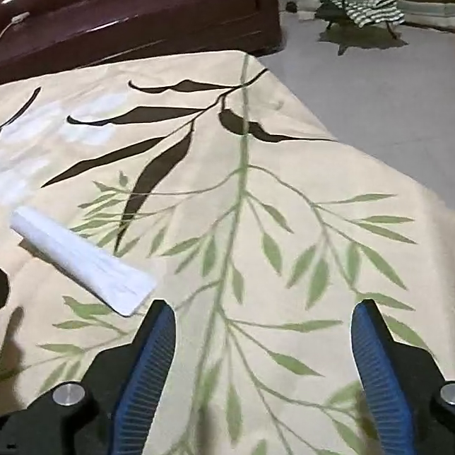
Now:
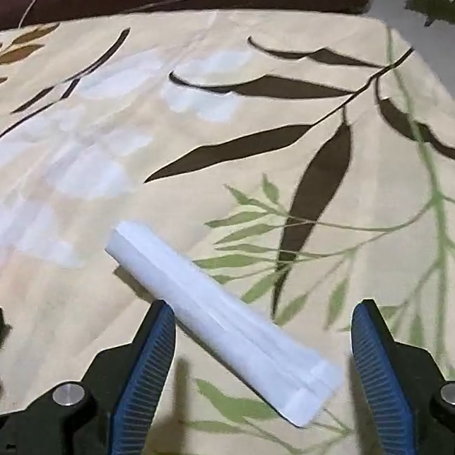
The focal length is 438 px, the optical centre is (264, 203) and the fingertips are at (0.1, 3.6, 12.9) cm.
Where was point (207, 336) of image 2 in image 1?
[69, 266]
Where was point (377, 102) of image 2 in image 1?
[220, 112]
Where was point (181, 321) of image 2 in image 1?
[56, 261]
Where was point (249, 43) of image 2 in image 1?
[128, 85]
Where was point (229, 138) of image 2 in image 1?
[103, 154]
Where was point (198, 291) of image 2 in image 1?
[70, 243]
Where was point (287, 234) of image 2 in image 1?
[129, 204]
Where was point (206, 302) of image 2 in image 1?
[74, 249]
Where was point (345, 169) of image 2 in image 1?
[179, 159]
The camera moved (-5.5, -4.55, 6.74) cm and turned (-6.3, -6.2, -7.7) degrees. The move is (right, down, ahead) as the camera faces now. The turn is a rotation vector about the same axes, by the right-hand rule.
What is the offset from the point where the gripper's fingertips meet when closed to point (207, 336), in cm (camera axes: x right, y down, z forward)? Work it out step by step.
Same point in image 1: (69, 266)
Lens distortion: noticeable, but triangulation still works here
Corrected for the turn = (69, 266) rotated by (6.3, 6.2, 7.7) degrees = (121, 194)
Shift in y = 194 − 336 = -142 px
Pixels from centre = 194 − 203 = -9 px
Depth = (focal length × move down − pixels from centre × move ahead) / shift = (438 × (-4.55) − (-9) × 6.74) / (-142) = (-1992.9 − (-60.66)) / (-142) = -1932.24 / (-142) = 13.6 cm
Right of the camera ≈ -1.8 cm
Down from the camera ≈ 4.3 cm
From the fingertips = (right, down, depth) − fingertips = (-1.8, 4.3, 13.6) − (0.1, 3.6, 12.9) = (-1.9, 0.7, 0.7) cm
Is that point where the fingertips would close? yes
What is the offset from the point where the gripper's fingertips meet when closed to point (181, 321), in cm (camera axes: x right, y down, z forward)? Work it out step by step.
Same point in image 1: (56, 261)
Lens distortion: noticeable, but triangulation still works here
Corrected for the turn = (56, 261) rotated by (6.3, 6.2, 7.7) degrees = (110, 187)
Shift in y = 187 − 321 = -134 px
Pixels from centre = 187 − 203 = -16 px
Depth = (focal length × move down − pixels from centre × move ahead) / shift = (438 × (-4.55) − (-16) × 6.74) / (-134) = (-1992.9 − (-107.84)) / (-134) = -1885.06 / (-134) = 14.1 cm
Right of the camera = (x − centre x) × depth / focal length = (181 − 264) × 14.1 / 438 = -2.7 cm
Down from the camera = (y − centre y) × depth / focal length = (321 − 203) × 14.1 / 438 = 3.8 cm
From the fingertips = (right, down, depth) − fingertips = (-2.7, 3.8, 14.1) − (0.1, 3.6, 12.9) = (-2.8, 0.2, 1.2) cm
Is that point where the fingertips would close? maybe
